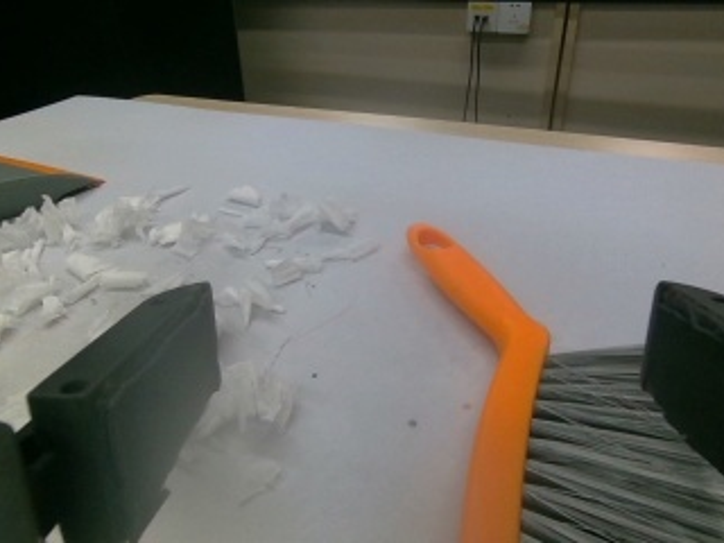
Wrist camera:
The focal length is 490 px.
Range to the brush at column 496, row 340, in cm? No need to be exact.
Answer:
21 centimeters
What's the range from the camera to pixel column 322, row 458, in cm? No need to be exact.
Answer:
17 centimeters
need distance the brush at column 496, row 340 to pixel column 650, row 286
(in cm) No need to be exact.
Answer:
9 centimeters
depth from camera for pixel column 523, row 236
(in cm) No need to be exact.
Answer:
28 centimeters
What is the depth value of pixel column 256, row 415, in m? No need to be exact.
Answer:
0.19 meters
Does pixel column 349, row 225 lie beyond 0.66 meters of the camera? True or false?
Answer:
False
